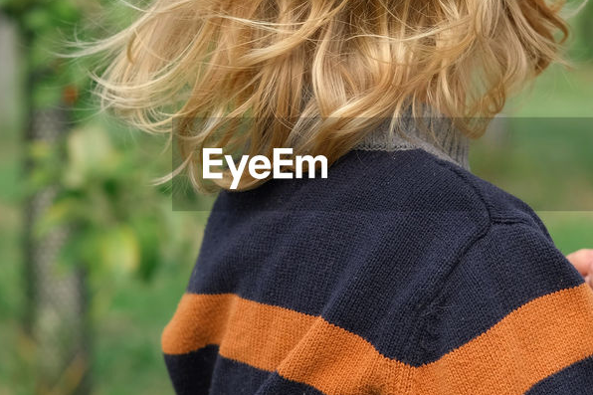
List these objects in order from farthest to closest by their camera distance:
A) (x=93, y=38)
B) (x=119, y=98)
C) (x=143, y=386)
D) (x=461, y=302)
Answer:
(x=143, y=386)
(x=93, y=38)
(x=119, y=98)
(x=461, y=302)

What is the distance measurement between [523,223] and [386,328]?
0.14 m

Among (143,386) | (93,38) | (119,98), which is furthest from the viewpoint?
(143,386)

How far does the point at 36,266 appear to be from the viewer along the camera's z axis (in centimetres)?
255

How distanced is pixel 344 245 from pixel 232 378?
0.20 meters

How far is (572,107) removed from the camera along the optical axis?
34.7 ft

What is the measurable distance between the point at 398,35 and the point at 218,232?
31cm

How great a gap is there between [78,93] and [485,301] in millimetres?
1094

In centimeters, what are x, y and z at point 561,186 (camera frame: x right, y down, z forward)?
(184, -8, 743)

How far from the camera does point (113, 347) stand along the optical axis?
3806 millimetres

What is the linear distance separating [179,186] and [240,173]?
0.57 meters

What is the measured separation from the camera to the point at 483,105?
39.3 inches

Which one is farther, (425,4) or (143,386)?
(143,386)

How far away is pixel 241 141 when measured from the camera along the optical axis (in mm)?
1026

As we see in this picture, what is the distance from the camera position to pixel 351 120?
0.91 meters

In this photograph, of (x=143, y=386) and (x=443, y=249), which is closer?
(x=443, y=249)

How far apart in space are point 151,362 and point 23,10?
69.2 inches

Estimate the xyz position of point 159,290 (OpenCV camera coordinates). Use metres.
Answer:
(-0.60, 0.41, 4.83)

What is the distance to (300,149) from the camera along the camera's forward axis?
37.4 inches

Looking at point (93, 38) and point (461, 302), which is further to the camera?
point (93, 38)

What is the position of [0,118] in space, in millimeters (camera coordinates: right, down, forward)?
(-3106, -831, 11600)

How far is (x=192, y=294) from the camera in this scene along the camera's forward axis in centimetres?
112

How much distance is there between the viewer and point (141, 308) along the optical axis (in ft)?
14.4
